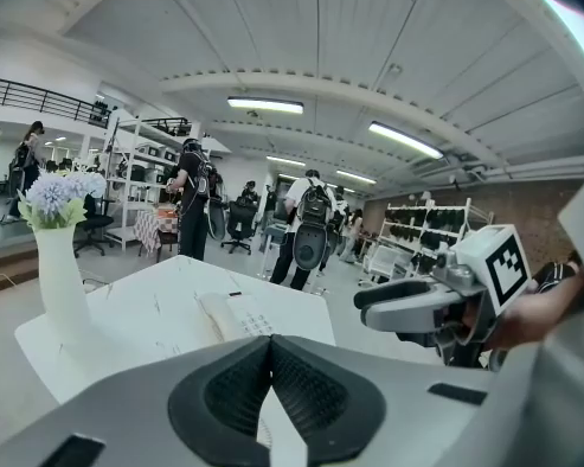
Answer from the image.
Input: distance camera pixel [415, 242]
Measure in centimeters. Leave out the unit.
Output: 335.2
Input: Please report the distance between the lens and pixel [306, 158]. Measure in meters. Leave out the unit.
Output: 5.019
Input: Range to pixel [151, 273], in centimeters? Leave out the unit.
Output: 51.6
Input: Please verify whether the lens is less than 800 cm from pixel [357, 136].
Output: Yep.
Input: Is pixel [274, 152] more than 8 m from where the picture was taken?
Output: Nope.
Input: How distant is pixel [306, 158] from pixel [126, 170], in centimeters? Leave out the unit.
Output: 432.9
